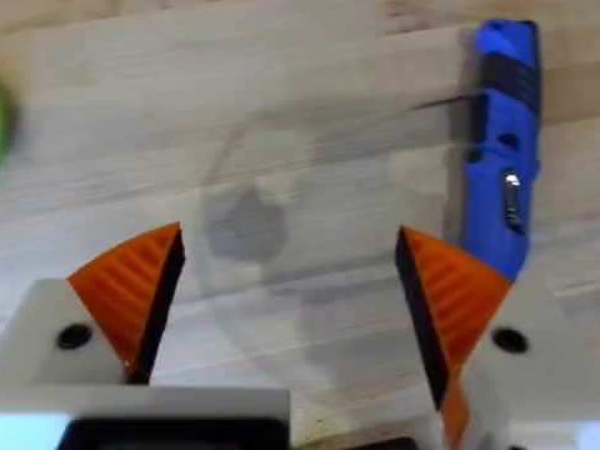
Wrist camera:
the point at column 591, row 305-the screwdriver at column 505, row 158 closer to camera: the screwdriver at column 505, row 158
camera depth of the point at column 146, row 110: 35.2cm
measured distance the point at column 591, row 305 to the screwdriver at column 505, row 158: 16.8cm
